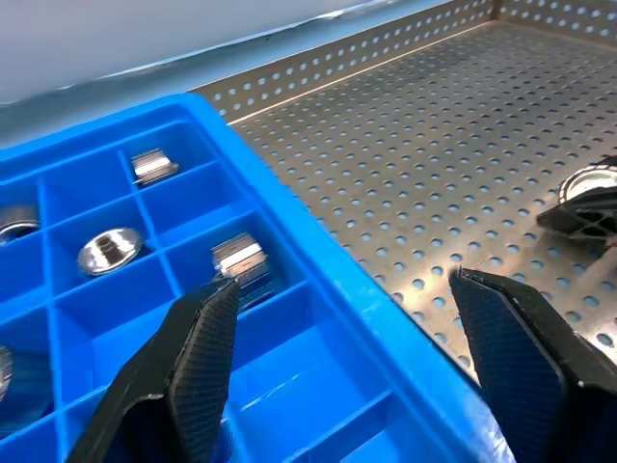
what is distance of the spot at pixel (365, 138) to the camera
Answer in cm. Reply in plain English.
Approximately 33.6 cm.
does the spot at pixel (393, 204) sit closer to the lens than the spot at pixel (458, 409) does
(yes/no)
no
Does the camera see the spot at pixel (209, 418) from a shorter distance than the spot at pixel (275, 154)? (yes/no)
yes
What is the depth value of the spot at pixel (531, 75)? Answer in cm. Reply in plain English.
The camera is 37.6 cm from the spot at pixel (531, 75).
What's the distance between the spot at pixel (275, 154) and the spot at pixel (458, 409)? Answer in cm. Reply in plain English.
Somewhere around 26.5 cm.
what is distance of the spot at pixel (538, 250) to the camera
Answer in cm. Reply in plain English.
It's about 23.1 cm away.
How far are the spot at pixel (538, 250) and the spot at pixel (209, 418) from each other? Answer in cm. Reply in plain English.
~22.4 cm
